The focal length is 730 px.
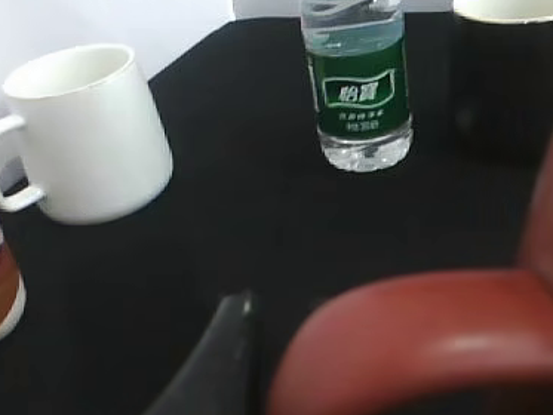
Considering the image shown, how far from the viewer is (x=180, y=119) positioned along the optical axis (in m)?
0.577

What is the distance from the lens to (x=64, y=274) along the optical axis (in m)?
0.414

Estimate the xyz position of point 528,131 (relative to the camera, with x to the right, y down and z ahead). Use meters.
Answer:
(0.148, -0.045, 0.429)

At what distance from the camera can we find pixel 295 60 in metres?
0.649

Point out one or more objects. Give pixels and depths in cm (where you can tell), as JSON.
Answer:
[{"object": "white mug", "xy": [80, 134], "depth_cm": 43.5}, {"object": "small water bottle", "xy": [355, 46]}, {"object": "dark mug", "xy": [525, 62], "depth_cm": 41.3}]

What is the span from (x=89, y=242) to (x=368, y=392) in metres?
0.386

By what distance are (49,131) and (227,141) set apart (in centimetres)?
13.9

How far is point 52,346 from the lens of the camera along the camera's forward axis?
0.363 meters

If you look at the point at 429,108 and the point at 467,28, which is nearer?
the point at 467,28

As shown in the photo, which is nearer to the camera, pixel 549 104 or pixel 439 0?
pixel 549 104

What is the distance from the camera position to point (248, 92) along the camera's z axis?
602 millimetres

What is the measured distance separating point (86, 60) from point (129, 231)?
130 millimetres

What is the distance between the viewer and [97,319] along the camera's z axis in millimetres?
376

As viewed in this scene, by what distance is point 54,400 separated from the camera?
331 mm

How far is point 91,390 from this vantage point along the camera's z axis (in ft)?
1.093

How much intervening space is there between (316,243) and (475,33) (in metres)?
0.156

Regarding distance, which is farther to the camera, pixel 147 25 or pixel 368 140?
pixel 147 25

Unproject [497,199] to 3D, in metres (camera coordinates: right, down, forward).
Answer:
(0.123, -0.005, 0.410)
